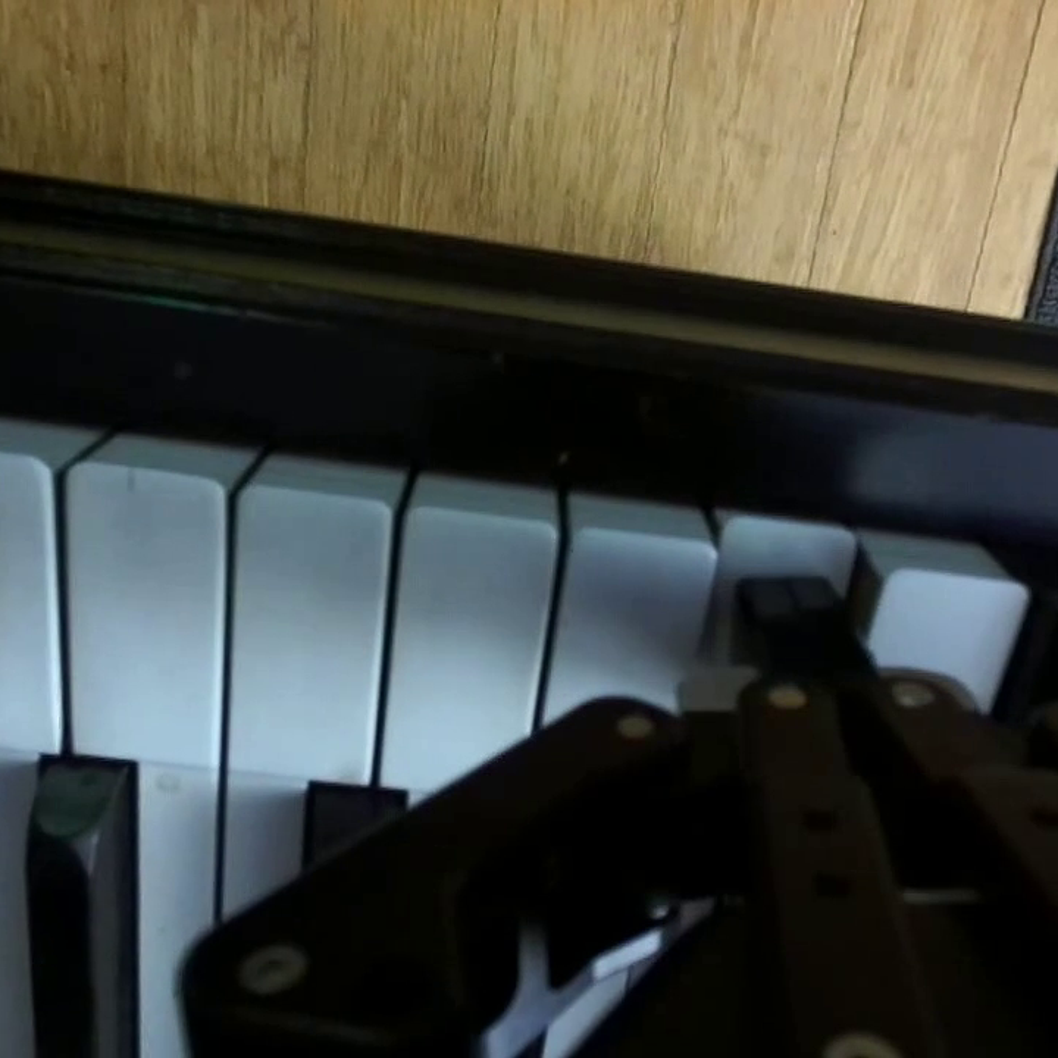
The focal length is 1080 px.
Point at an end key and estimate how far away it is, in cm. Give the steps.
Location: (948, 623)
Endpoints: (858, 580), (1016, 641)
Size in pixels = √((1016 - 858)² + (641 - 580)²) = 169 px
Real size ≈ 2.6 cm
Distance = focal length × real size / size in pixels = 1080 × 2.6 / 169 = 16.6 cm
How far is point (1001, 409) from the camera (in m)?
0.174
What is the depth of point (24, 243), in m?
0.168
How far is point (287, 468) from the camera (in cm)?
16.7
